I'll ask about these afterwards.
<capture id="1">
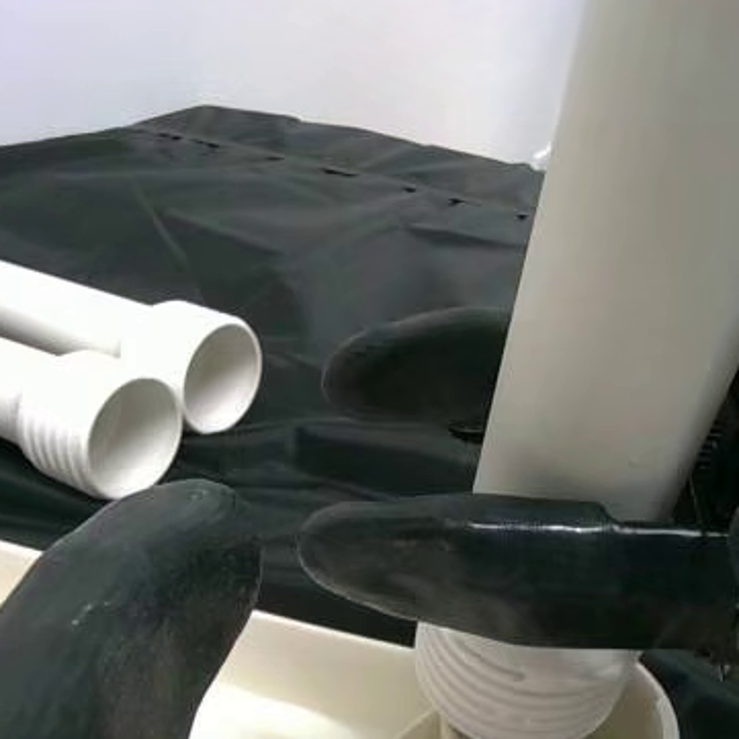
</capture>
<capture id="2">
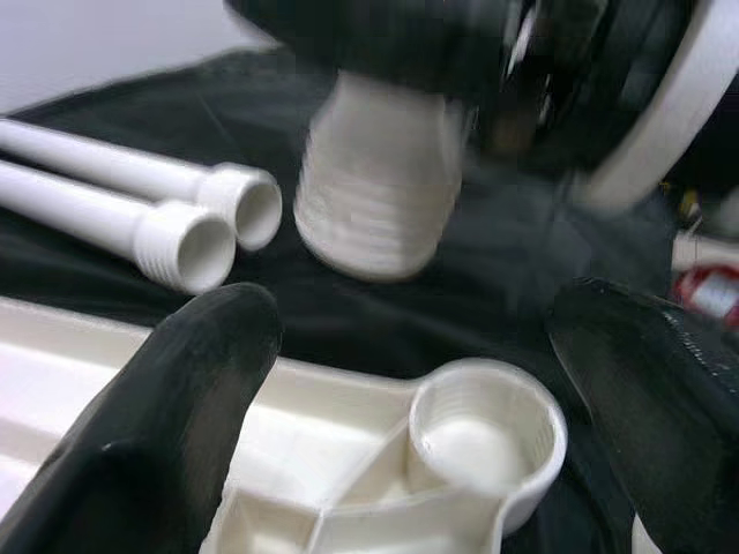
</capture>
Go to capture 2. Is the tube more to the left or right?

left

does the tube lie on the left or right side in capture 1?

left

